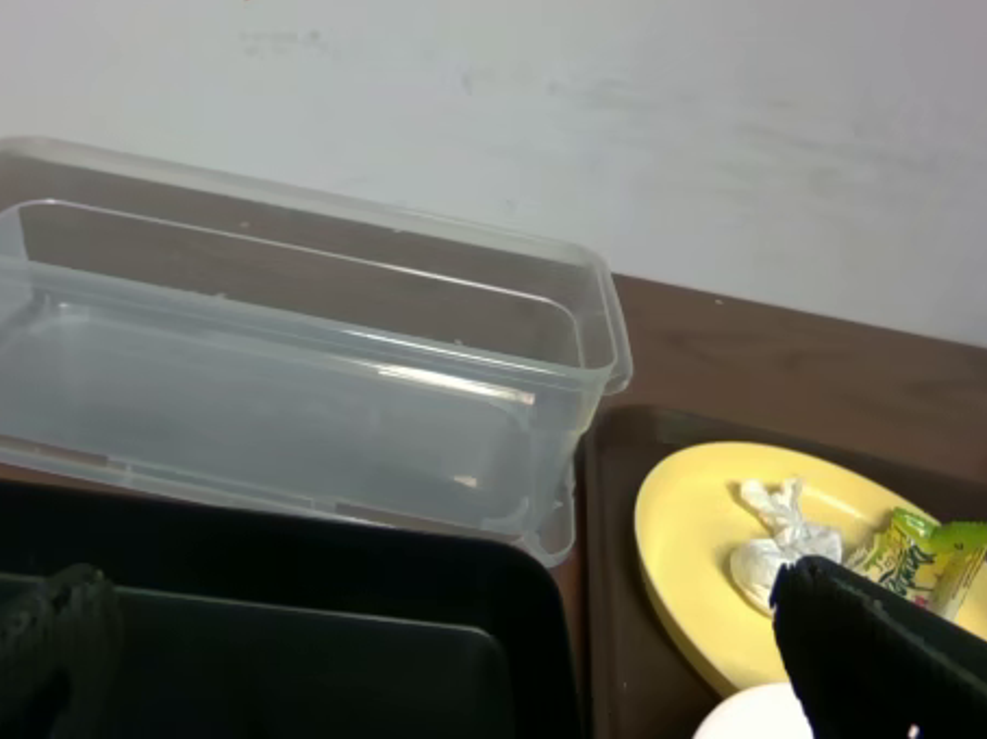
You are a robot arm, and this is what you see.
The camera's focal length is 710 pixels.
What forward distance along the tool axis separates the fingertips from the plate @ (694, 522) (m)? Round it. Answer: Roughly 0.21 m.
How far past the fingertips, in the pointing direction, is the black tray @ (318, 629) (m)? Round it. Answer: Roughly 0.12 m.
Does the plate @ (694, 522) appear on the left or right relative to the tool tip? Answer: Right.
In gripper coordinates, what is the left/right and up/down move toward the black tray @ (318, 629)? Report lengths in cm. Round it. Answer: Left: 5 cm, then down: 14 cm.
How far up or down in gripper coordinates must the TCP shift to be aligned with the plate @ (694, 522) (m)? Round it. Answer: Down: 0.16 m.
